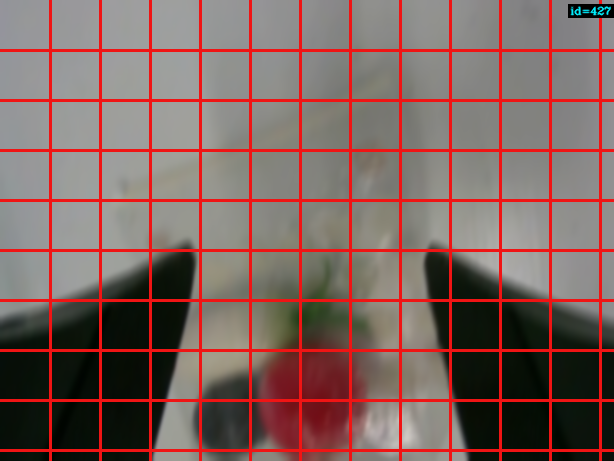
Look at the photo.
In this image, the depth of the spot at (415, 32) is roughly 0.266 metres.
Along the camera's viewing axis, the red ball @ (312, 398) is 0.254 metres out.
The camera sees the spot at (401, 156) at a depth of 0.276 metres.
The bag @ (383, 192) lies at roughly 0.281 metres from the camera.
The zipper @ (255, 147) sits 0.305 metres from the camera.
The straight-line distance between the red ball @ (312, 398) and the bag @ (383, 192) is 0.152 metres.
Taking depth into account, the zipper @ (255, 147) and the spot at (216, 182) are 0.044 metres apart.
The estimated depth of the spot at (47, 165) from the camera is 0.359 metres.
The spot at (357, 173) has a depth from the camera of 0.285 metres.
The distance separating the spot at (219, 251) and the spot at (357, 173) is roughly 0.131 metres.
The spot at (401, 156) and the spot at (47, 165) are 0.323 metres apart.
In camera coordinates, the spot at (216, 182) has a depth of 0.317 metres.
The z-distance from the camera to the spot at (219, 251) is 0.322 metres.
